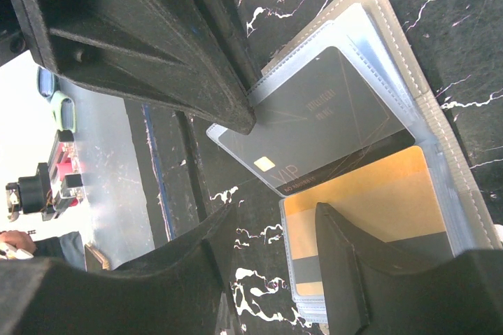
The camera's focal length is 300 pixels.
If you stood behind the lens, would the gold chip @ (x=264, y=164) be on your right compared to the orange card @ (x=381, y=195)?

no

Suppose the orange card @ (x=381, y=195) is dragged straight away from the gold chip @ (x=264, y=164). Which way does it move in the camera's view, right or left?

right

